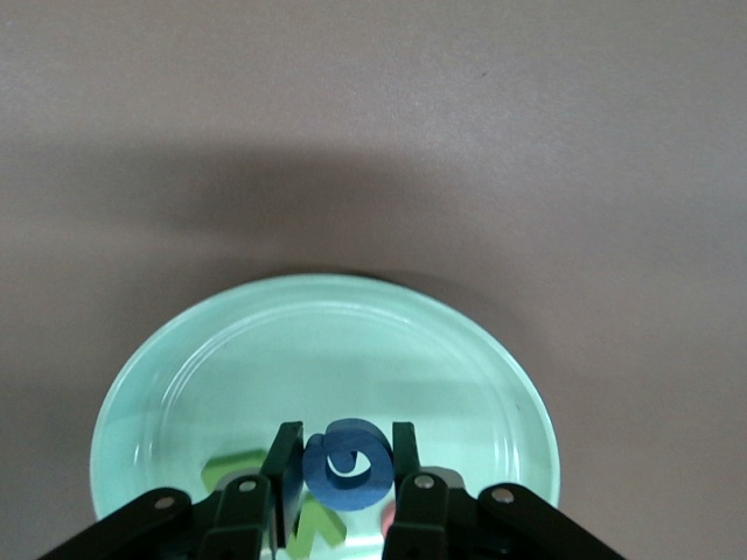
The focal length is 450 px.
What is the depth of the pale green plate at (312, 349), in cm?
17.9
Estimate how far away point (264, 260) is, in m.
0.189
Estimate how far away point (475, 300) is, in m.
0.193
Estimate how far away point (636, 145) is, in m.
0.176
